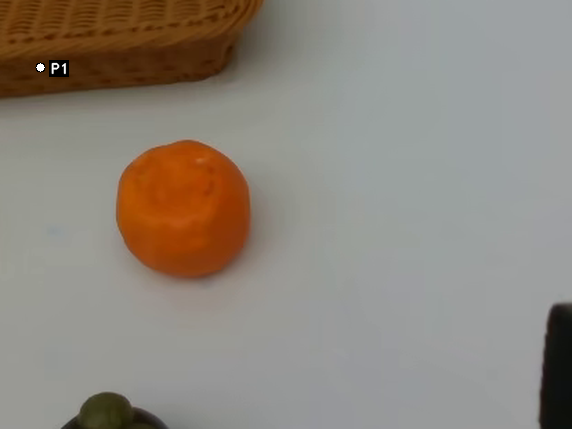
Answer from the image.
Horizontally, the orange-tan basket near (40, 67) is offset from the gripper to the left.
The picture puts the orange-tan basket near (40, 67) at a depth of 52.3 cm.
